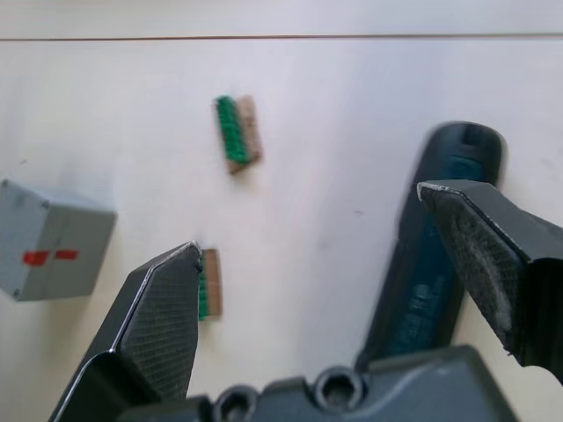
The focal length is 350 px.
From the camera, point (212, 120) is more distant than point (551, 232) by 6.6 inches.
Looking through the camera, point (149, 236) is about 9.1 inches away.
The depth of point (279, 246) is 7.9 inches.
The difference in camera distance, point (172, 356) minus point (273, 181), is -5.3 inches.
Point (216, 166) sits 8.8 inches from the camera.
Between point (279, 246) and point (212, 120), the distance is 3.9 inches.
